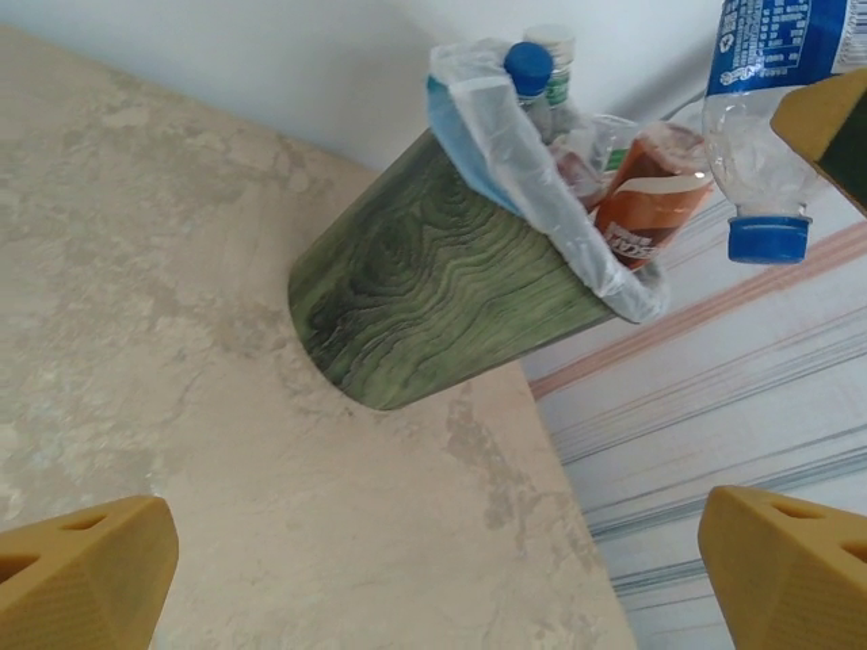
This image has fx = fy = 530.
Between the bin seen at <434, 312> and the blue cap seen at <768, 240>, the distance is 221 mm.
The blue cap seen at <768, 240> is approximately 20 mm in width.
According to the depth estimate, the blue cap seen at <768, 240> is 227 mm from the camera.
